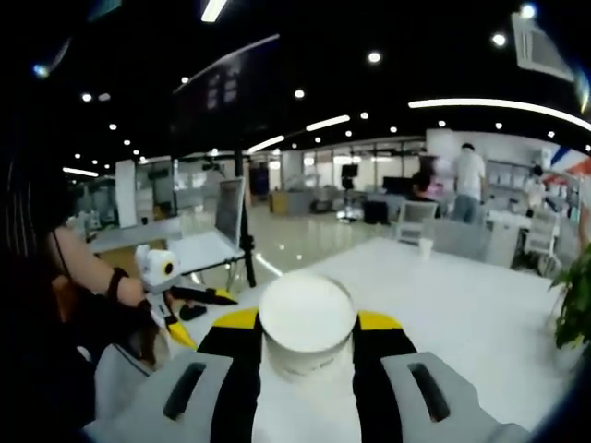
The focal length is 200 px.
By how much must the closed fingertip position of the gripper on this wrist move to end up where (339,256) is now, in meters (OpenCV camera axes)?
(0.157, 0.101, 0.827)

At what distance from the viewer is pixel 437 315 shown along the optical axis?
44.3 cm

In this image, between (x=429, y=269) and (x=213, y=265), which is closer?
(x=213, y=265)

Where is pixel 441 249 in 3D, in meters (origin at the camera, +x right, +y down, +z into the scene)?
(0.761, 0.140, 0.899)

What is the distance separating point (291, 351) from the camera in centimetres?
8.0

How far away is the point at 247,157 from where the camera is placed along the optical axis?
5.393m

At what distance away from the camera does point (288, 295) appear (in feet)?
0.325

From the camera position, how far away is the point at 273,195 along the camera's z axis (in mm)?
5141

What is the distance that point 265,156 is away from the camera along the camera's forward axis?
5.417 metres

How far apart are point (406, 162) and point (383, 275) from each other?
491.2 centimetres

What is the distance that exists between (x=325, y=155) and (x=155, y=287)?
5.522 metres

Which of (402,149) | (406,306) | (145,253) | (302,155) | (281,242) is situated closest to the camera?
(145,253)

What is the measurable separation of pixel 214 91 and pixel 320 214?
16.172ft

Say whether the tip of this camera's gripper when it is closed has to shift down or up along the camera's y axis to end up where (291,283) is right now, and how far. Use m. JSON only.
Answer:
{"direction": "up", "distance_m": 0.023}

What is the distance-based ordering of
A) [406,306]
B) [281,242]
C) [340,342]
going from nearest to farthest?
[340,342], [406,306], [281,242]

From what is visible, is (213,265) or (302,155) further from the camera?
(302,155)

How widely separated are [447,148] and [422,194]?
118.94 inches

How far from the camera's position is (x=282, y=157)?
17.648 feet

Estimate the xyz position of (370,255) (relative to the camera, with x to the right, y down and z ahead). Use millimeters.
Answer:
(328, 154, 942)

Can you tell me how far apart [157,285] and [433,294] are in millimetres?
769

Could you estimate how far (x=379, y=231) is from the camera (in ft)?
13.286

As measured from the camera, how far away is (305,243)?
3.639m

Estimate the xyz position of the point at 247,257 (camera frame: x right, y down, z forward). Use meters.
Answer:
(-0.248, 0.141, 0.799)

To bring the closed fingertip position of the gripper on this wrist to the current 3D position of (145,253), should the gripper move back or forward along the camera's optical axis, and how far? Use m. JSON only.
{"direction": "forward", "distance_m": 0.119}

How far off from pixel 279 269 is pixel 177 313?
221.8 centimetres

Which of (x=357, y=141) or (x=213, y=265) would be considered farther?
(x=357, y=141)

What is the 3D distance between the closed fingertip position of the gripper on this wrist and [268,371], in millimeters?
340
